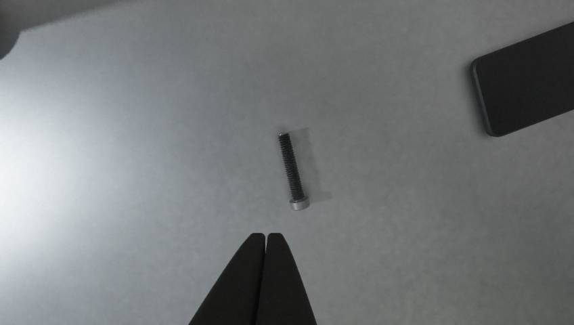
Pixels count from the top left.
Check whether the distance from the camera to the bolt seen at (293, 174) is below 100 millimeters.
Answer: No.
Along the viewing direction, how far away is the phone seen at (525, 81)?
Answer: 275 millimeters.
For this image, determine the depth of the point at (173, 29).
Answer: 262 millimeters.
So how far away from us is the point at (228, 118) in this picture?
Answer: 276 millimeters.
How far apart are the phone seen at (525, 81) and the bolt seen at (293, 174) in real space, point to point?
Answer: 229 millimeters.
